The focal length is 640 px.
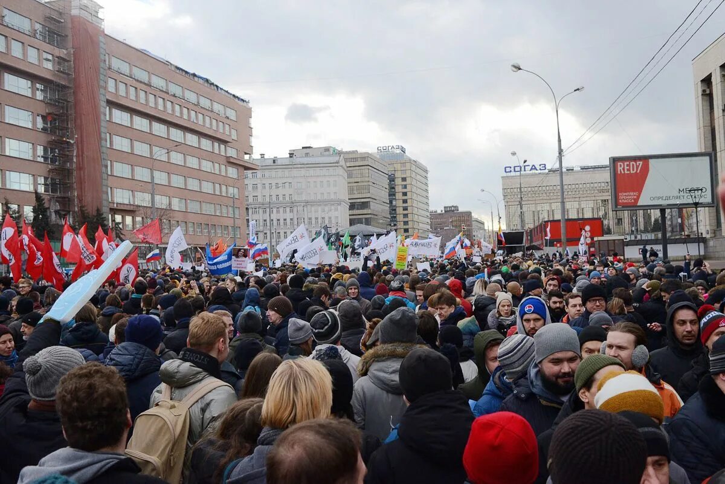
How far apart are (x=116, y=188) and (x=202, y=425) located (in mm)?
67611

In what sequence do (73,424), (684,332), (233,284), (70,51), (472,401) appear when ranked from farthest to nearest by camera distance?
(70,51)
(233,284)
(684,332)
(472,401)
(73,424)

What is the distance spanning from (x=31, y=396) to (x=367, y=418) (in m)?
2.09

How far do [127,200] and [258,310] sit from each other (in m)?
64.2

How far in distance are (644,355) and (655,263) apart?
14.3 metres

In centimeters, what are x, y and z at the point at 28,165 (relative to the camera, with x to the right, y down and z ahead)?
(-2913, -668, 5584)

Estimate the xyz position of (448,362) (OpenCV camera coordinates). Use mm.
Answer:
(486, 682, 3619)

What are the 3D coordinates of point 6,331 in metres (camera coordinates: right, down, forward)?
(-3.31, 0.83, 5.96)

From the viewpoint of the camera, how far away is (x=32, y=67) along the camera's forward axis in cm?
5572

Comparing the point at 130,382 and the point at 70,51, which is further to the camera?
the point at 70,51

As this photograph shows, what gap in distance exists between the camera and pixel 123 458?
107 inches

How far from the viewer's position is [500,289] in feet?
30.7

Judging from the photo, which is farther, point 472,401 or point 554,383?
point 472,401

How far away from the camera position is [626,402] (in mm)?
2818

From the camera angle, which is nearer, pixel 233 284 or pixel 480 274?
pixel 233 284

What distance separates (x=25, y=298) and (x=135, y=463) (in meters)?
6.55

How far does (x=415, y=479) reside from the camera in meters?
3.14

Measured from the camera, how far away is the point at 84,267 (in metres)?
18.1

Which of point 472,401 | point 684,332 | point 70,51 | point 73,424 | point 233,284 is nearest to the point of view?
point 73,424

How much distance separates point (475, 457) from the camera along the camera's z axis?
2506 millimetres

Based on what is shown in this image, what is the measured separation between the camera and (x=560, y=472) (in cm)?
203

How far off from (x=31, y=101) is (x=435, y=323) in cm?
5987

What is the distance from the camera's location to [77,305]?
557cm
